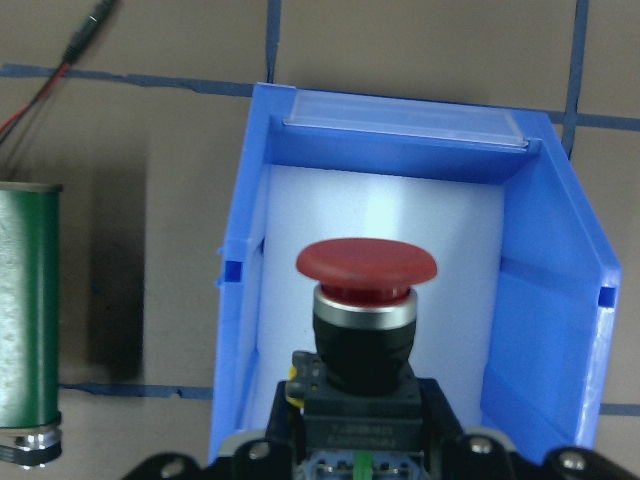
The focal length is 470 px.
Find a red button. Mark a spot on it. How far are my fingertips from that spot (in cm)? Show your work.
Where the fingertips would meet: pixel (356, 407), depth: about 16.0 cm
Red button: pixel (356, 270), depth: about 13.3 cm
Forward = object depth - fingertip depth = 13.3 - 16.0 = -2.7 cm
Right of the fingertips: about -0.2 cm
Down from the fingertips: about -4.9 cm
Total distance = sqrt(forward^2 + right^2 + down^2) = sqrt((-2.7)^2 + (-0.2)^2 + (-4.9)^2) = 5.6 cm
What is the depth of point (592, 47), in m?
0.360
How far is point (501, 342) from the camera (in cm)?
33.2
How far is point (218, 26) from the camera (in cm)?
34.3
